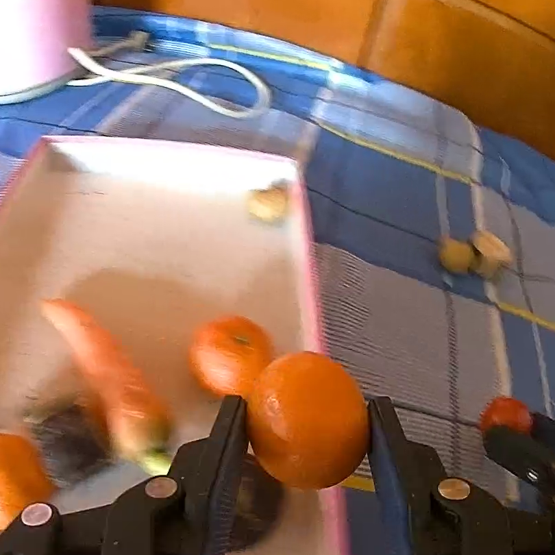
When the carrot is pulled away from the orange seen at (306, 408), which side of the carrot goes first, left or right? left
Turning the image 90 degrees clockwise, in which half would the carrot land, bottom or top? top
